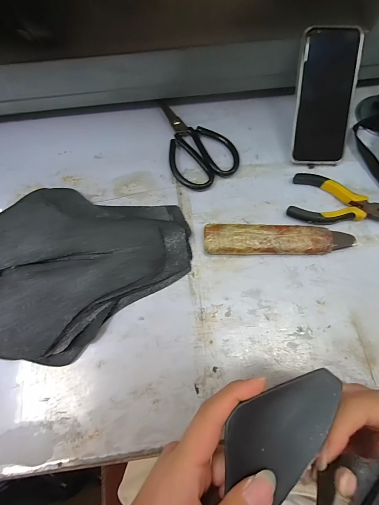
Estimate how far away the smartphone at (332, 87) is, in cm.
35.8
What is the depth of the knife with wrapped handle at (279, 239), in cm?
33.6
